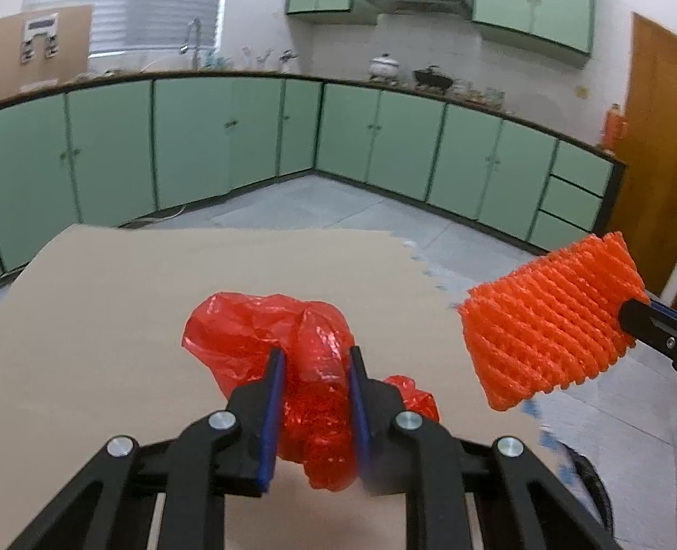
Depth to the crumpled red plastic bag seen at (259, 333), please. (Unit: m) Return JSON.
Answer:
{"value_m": 0.13}
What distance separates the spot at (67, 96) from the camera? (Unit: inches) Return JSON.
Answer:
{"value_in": 35}
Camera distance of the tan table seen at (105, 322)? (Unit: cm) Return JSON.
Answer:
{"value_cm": 27}
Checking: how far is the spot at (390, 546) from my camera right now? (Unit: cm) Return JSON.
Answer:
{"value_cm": 15}
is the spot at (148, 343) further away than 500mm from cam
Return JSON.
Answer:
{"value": false}
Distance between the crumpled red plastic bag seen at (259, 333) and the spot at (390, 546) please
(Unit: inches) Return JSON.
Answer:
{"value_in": 6}
